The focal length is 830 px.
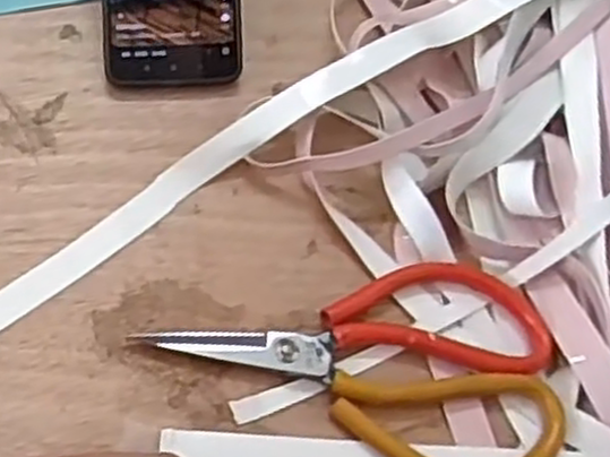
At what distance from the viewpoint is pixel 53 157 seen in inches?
17.16

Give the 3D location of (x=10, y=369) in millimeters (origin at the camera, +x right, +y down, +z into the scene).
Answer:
(-141, 69, 379)

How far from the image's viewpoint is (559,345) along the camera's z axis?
43.5cm

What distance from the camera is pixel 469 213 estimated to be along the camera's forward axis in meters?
0.48

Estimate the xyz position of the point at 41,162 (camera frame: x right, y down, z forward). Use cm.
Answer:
(-14.4, -3.6, 43.3)

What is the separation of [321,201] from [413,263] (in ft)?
0.18

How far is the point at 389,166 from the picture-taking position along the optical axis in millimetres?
462

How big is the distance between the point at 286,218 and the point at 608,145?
158 mm

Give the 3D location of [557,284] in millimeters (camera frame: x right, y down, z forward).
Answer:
(116, 27, 455)

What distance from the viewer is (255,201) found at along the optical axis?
1.483ft

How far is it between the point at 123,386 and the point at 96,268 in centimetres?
6.3

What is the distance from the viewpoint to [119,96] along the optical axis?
1.510 feet

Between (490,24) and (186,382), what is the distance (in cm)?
25.4

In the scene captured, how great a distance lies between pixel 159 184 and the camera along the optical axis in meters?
0.43

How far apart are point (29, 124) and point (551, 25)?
0.29 metres

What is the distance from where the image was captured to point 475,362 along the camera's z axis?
42.9cm

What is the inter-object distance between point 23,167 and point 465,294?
23.6 cm

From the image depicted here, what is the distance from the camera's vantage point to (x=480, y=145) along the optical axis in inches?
18.25
